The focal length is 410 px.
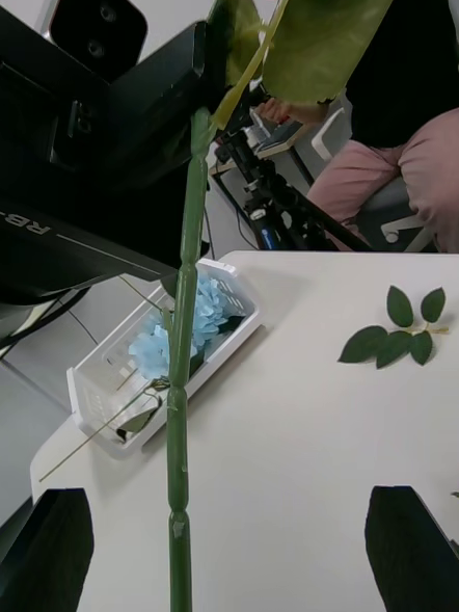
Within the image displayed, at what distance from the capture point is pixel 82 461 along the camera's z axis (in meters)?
0.79

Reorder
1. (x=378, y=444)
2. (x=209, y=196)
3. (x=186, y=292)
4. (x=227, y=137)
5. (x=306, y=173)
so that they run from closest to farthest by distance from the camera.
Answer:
(x=186, y=292), (x=378, y=444), (x=227, y=137), (x=306, y=173), (x=209, y=196)

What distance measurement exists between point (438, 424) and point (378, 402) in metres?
0.07

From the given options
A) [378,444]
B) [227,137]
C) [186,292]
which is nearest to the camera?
[186,292]

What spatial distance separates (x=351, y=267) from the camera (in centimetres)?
70.3

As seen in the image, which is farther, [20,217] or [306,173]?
[306,173]

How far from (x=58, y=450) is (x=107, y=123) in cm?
91.1

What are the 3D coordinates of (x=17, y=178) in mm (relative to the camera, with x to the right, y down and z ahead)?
(-65, -39, 121)

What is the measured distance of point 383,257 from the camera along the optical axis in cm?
66.8

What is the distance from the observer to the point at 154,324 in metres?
0.90

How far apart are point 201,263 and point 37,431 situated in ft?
6.45

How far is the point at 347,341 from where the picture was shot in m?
0.56

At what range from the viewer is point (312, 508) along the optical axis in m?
0.43

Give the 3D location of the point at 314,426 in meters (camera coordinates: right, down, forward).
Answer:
(0.103, 0.147, 0.503)

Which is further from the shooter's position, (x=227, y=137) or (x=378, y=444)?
(x=227, y=137)

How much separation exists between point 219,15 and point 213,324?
0.63 meters

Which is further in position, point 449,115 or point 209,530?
point 449,115

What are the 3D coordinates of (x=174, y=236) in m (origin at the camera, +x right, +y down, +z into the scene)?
(-0.022, -0.028, 0.164)

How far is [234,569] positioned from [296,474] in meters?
0.12

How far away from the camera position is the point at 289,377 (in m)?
0.60

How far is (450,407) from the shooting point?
16.28 inches

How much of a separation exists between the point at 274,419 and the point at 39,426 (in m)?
2.14

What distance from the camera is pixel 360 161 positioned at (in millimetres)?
1430
